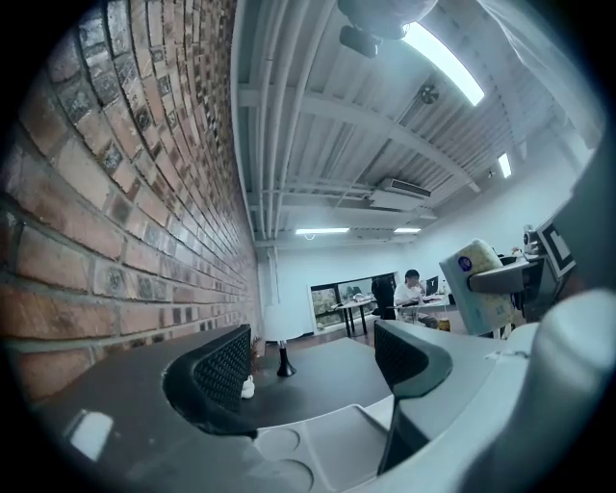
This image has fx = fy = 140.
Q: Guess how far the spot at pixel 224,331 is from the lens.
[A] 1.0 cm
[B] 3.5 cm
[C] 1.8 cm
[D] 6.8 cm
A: D
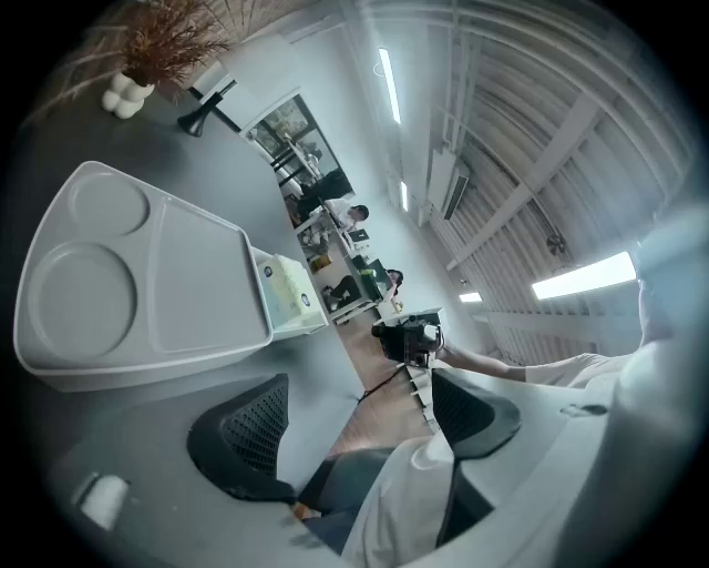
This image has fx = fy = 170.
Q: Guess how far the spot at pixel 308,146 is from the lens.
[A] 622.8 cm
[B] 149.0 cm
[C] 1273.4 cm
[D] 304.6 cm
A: D
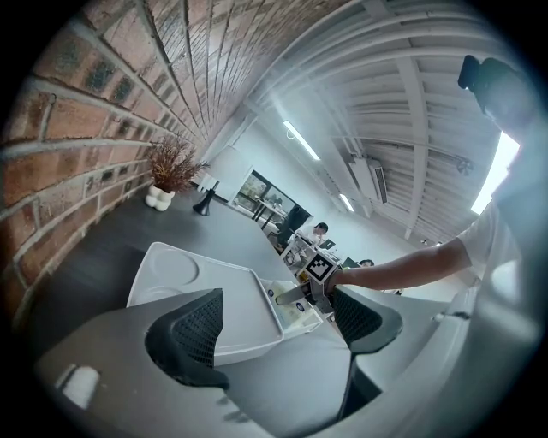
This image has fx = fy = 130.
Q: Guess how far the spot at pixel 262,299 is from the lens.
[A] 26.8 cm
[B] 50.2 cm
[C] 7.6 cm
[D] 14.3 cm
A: A
